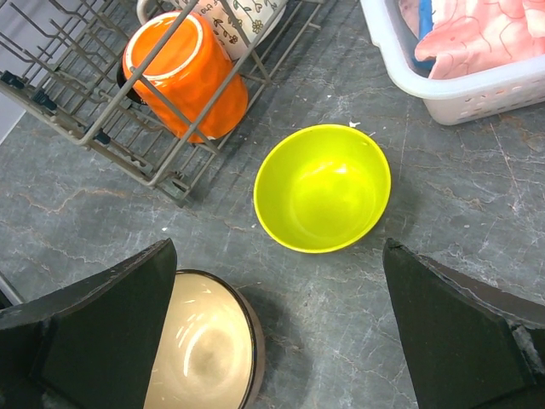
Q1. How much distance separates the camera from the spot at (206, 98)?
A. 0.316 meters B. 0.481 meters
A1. A

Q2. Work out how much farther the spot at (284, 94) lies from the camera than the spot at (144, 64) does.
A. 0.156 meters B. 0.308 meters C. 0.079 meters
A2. A

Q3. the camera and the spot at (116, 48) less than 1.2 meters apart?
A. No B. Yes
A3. B

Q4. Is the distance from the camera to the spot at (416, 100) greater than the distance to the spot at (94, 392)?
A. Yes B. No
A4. A

